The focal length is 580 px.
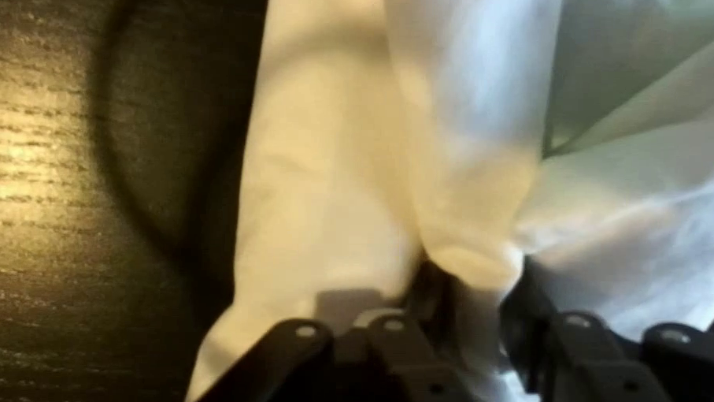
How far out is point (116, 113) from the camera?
166mm

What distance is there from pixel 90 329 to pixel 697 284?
16.8 centimetres

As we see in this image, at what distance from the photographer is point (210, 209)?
17.1cm

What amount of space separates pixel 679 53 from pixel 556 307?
2.74 inches

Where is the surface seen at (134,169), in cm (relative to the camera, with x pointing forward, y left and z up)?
(16.8, 6.4, 0.9)

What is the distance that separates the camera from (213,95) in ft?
0.546

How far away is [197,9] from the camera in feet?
0.536

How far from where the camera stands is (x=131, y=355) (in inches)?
6.94

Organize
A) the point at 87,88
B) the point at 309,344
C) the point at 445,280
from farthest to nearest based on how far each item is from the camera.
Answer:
the point at 87,88 → the point at 445,280 → the point at 309,344

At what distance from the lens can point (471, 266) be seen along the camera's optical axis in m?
0.128

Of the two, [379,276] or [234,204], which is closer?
[379,276]

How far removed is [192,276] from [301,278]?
0.050m

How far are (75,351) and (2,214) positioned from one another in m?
0.046

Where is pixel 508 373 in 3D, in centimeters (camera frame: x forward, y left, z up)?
(14.4, -3.8, -4.4)

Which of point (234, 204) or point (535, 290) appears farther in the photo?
point (234, 204)

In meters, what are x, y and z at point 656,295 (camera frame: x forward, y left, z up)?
(0.138, -0.073, -0.023)

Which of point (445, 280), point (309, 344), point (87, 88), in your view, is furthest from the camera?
point (87, 88)

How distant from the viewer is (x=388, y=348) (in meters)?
0.116

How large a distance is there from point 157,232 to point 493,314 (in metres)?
0.100

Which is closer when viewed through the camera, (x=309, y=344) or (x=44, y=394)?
(x=309, y=344)

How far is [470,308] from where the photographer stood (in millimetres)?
135

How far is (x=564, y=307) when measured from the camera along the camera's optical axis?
14.5cm

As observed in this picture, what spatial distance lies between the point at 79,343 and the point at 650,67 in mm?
177
